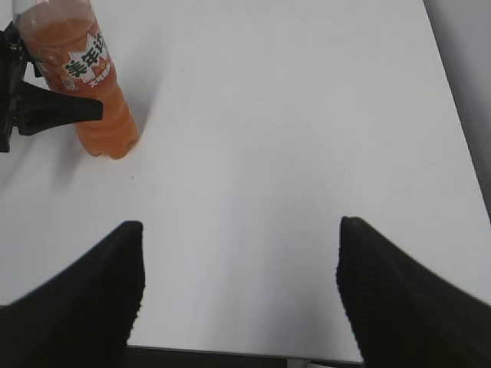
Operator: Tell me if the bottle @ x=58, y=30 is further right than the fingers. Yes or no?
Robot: no
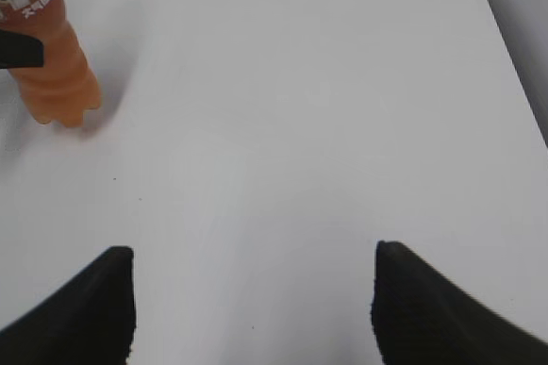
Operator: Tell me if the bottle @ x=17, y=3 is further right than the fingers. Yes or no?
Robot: no
